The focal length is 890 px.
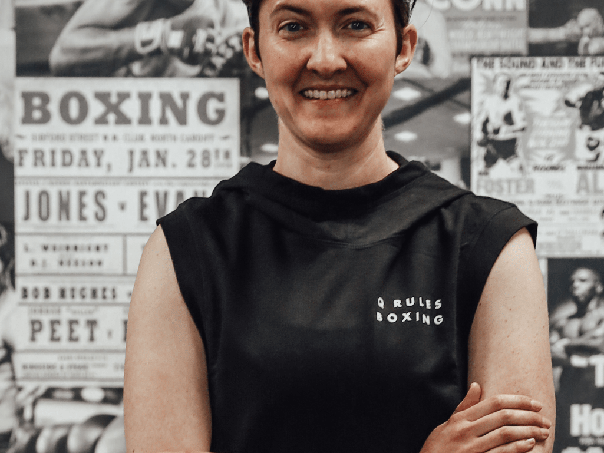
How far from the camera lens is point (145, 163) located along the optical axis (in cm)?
199

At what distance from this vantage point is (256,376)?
1.11 meters

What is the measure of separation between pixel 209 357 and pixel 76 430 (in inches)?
36.4

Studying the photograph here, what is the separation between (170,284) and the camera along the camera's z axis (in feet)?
3.87

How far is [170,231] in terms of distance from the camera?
3.98 feet

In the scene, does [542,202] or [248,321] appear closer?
[248,321]

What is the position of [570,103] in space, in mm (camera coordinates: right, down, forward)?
(591, -270, 1965)

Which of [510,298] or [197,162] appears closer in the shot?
[510,298]

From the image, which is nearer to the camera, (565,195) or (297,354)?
(297,354)

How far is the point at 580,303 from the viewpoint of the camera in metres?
1.95

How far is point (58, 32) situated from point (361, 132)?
1.05m

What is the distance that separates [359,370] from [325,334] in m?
0.06

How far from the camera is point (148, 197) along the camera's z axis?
1.99 meters

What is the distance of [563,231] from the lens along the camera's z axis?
6.42 feet

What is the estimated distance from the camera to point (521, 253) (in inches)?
46.5

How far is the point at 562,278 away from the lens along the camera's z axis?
1.96 m

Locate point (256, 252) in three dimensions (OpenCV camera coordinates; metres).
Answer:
(-0.06, 0.03, 1.19)

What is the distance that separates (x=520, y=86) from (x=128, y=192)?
0.90m

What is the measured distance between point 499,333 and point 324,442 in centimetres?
27

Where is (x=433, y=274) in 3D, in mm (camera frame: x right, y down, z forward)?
(173, 63, 1164)

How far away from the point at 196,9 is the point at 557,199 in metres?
0.89
